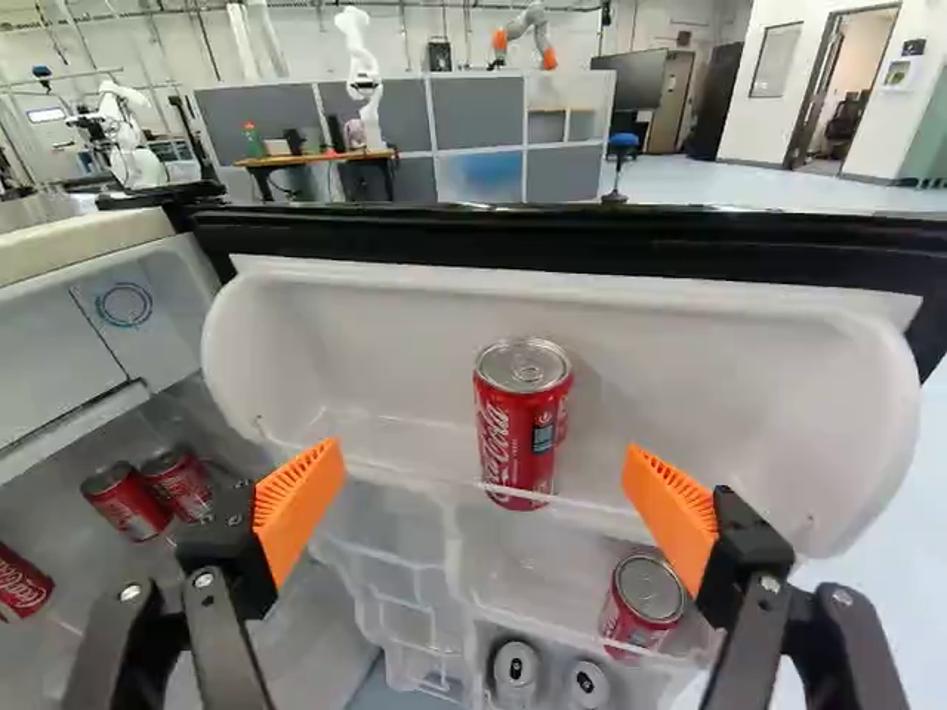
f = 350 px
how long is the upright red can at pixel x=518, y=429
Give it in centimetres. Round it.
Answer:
9cm
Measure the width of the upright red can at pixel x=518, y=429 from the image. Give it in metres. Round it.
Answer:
0.05m
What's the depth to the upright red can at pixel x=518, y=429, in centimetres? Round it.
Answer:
19cm
